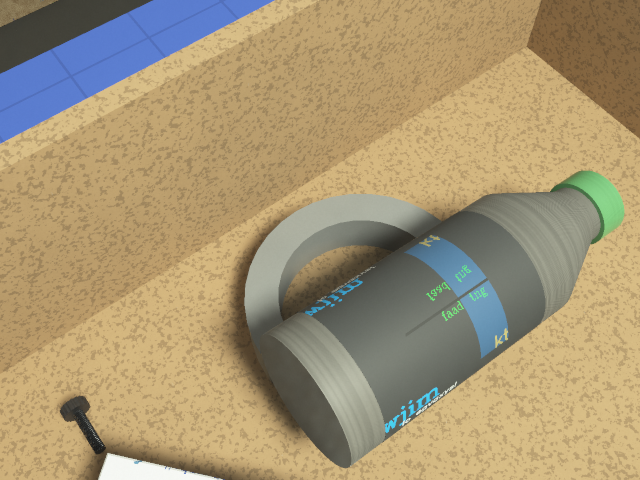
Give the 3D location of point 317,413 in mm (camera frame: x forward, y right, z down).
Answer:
(251, -1, 60)

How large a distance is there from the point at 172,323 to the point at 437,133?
0.175 metres

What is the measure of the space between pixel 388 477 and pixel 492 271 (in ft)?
0.341

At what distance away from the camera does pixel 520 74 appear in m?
0.416

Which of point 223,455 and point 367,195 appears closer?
point 223,455

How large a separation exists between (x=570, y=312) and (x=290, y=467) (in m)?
0.149

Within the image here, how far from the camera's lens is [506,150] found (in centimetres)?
38.9

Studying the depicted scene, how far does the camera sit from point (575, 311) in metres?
0.341

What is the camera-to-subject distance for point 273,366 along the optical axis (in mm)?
270

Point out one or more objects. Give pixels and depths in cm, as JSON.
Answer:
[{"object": "bottle", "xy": [434, 312], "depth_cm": 25.2}]

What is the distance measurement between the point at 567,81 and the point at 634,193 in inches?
3.14

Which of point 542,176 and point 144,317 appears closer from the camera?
point 144,317

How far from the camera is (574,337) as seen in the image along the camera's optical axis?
335 millimetres

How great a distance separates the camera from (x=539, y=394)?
1.055 feet

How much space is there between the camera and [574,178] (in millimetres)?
310

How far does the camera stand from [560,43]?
40.2 centimetres

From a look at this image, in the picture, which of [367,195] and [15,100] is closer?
[367,195]

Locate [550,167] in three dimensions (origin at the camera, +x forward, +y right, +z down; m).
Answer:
(0.383, 0.122, -0.038)
